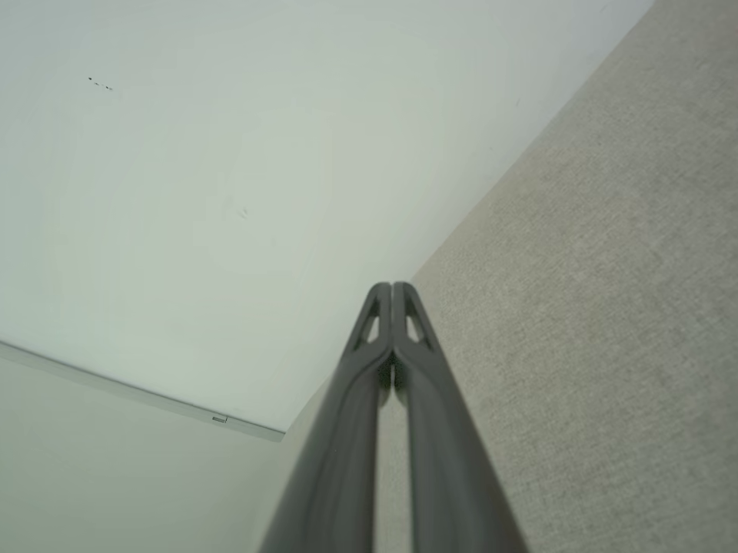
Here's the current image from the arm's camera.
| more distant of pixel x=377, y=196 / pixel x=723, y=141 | pixel x=377, y=196 |
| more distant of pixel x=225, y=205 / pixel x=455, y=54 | pixel x=225, y=205 |
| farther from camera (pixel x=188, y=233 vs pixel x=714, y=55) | pixel x=188, y=233 |
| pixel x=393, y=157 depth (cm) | 58 |
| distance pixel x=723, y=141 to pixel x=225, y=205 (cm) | 64 |
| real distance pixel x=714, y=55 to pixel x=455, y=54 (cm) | 34 |
